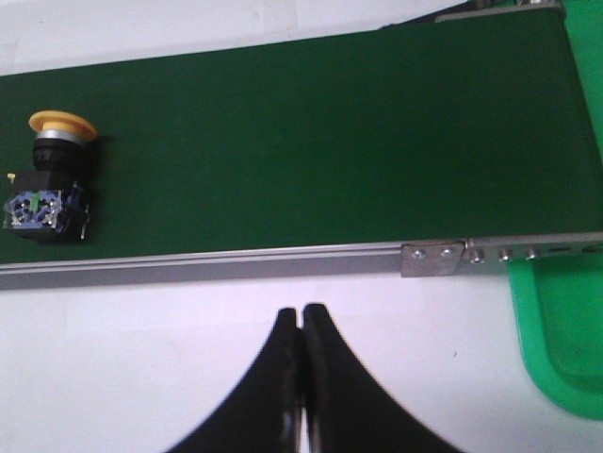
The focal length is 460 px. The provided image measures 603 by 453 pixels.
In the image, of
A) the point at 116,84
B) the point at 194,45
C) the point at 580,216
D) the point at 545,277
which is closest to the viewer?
the point at 580,216

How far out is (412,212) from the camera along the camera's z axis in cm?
26.3

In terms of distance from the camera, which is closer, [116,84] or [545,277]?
[545,277]

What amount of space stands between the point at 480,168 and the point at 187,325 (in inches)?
8.77

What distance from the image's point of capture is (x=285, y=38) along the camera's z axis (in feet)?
1.346

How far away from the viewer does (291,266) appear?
0.335 m

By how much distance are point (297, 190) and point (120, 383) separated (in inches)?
7.41

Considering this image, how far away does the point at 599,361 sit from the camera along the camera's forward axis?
11.01 inches

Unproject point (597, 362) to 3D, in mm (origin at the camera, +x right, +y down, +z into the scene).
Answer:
(179, 88, 280)

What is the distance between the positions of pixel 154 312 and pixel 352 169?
7.19 inches

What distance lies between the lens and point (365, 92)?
296 mm

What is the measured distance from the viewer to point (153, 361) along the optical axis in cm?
33.0

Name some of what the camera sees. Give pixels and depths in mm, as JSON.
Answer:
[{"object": "green tray", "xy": [565, 330], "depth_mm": 288}, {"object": "white table", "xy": [141, 369], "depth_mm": 329}, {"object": "button", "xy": [48, 180], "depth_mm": 283}]

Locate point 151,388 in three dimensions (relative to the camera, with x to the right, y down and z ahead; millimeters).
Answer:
(-102, 119, 323)

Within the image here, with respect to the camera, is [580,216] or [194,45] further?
[194,45]

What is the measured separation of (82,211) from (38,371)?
0.136 metres

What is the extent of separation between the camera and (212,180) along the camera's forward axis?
0.293 metres

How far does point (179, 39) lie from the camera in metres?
0.431
